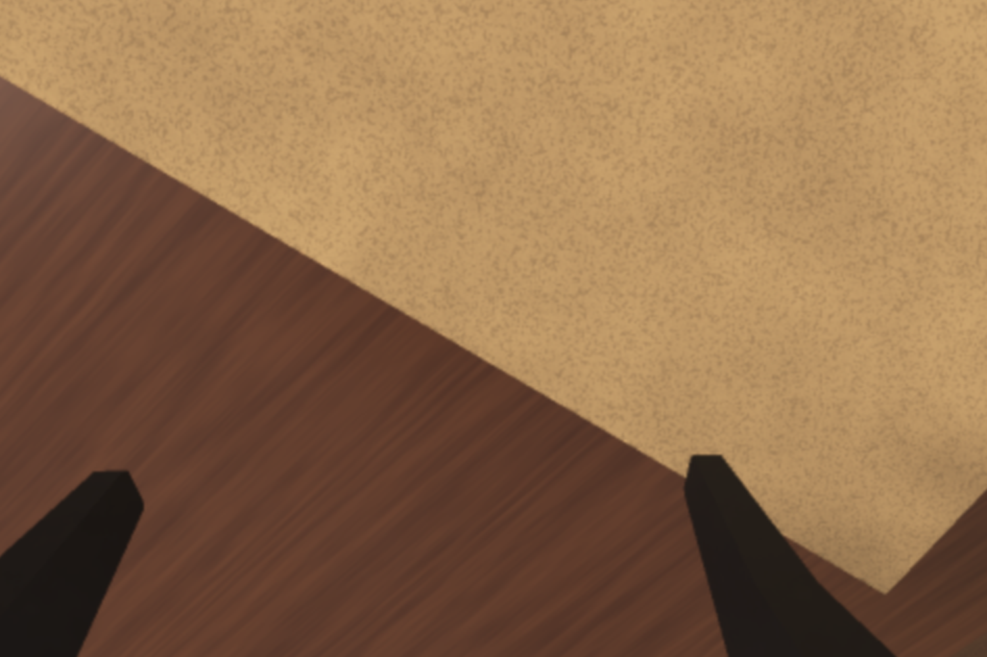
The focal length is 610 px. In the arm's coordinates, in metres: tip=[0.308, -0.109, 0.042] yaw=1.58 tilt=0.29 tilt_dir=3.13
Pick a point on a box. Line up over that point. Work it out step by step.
Box: at (612, 165)
Where the gripper would land: (453, 299)
Offset right in the image ≈ 0.038 m
Offset up in the image ≈ 0.047 m
Image right, in the arm's axes = (cos(yaw), sin(yaw)) = (cos(1.58), sin(1.58)) = (-0.009, 1.000)
Image up, in the arm's axes = (-sin(yaw), cos(yaw)) = (-1.000, -0.009)
Move = offset right * image right + offset up * image up = 0.038 * (-0.009, 1.000) + 0.047 * (-1.000, -0.009) = (-0.047, 0.038) m
Target = tip + move = (0.308, -0.109) + (-0.047, 0.038) = (0.261, -0.071) m
Distance to move = sqrt((-0.047)^2 + 0.038^2) = 0.060 m
Already lined up (within 0.02 m)? 0.060 >= 0.02, so no
